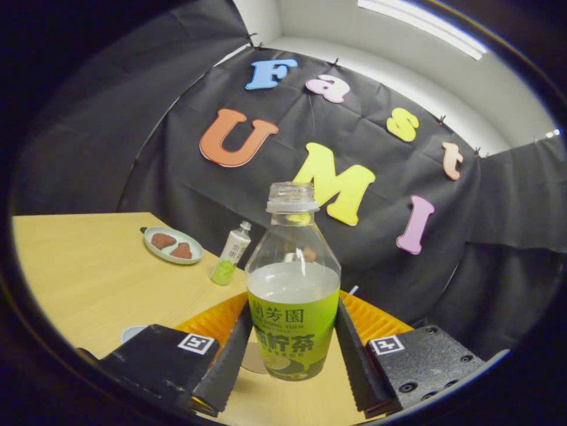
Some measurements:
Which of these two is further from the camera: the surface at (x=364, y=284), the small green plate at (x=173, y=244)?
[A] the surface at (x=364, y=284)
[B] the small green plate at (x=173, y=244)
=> A
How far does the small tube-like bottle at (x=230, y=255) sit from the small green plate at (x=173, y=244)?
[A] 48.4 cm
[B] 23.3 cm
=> B
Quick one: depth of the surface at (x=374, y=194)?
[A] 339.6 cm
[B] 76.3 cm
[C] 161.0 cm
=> B
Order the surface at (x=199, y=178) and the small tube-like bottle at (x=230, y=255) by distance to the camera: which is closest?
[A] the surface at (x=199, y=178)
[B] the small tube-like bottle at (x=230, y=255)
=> B
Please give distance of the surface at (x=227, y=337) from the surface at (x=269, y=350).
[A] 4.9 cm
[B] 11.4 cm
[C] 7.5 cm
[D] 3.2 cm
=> A
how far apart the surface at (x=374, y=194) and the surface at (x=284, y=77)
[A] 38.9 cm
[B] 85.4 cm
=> B
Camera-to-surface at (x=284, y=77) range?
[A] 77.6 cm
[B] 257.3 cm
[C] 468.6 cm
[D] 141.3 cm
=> A
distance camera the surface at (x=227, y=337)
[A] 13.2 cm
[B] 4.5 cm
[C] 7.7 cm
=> C
